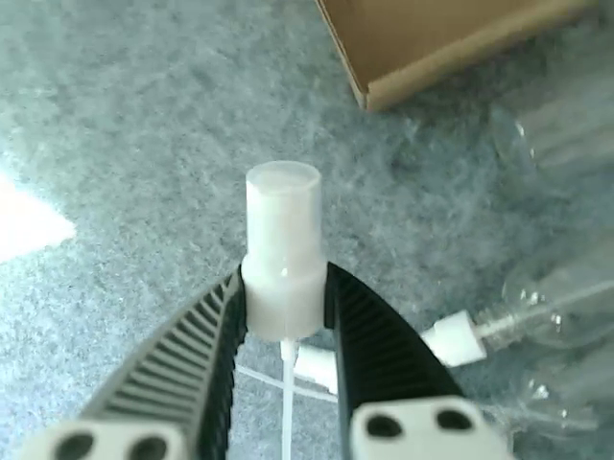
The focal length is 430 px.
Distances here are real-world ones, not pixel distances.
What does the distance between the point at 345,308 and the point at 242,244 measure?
12.3cm

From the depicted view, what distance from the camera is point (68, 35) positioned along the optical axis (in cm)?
21.5

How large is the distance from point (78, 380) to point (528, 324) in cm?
25.2

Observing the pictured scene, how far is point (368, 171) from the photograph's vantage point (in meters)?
0.21

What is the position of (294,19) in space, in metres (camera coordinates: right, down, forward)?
(-0.005, -0.097, 0.197)

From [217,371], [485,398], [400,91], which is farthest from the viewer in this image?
[485,398]

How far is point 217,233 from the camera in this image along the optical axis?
0.23 metres

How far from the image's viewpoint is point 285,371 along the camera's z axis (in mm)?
232

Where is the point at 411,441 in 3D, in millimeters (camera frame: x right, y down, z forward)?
(17, 34, 71)

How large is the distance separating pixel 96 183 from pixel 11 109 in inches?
2.32

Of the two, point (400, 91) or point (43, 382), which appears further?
point (43, 382)

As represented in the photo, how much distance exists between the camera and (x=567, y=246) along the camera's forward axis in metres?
0.20

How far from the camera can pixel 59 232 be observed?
0.787 feet

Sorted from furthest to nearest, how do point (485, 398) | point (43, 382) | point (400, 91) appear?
point (43, 382), point (485, 398), point (400, 91)

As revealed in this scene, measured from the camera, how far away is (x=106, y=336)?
0.25 m

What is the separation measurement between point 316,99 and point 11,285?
0.20 meters

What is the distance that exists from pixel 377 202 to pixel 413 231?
0.02 meters

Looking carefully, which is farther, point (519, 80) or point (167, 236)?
point (167, 236)

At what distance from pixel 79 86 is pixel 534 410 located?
283 millimetres

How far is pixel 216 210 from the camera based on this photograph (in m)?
0.22

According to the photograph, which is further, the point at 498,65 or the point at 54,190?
the point at 54,190

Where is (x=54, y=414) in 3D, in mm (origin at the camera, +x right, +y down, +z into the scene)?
(-155, 112, 267)

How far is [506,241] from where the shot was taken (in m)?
0.20
